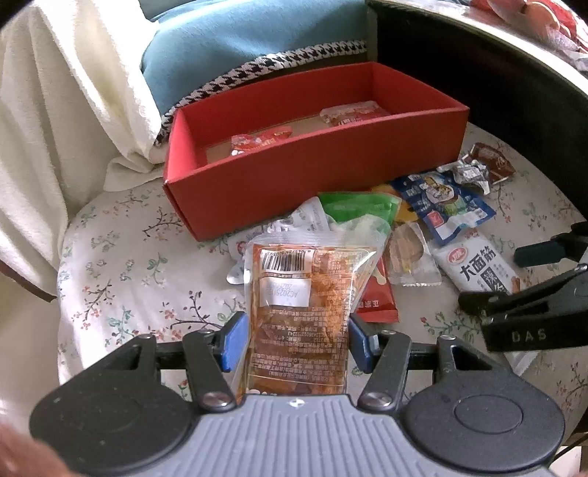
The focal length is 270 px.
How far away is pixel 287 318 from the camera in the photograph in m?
0.15

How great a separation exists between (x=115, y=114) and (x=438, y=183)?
0.34 metres

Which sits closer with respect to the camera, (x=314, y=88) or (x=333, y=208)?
(x=333, y=208)

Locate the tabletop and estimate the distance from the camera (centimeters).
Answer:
(121, 272), 23.6 centimeters

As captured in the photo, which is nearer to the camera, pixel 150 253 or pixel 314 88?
pixel 150 253

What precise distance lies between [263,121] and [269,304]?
0.28m

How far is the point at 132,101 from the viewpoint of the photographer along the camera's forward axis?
0.22m

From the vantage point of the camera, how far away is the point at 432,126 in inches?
8.19

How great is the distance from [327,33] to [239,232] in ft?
1.07

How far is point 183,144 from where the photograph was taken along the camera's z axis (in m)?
0.26

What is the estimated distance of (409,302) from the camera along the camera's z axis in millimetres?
190

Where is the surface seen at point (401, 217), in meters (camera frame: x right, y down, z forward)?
(0.091, -0.032, 0.222)

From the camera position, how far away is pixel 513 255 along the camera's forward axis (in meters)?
0.20

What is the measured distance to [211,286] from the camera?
21.7 cm

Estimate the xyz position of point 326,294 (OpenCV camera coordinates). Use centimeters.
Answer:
(1.7, 2.2, 14.8)

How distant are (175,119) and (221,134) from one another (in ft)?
0.26

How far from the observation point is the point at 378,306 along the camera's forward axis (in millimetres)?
182

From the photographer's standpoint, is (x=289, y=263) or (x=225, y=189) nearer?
(x=289, y=263)
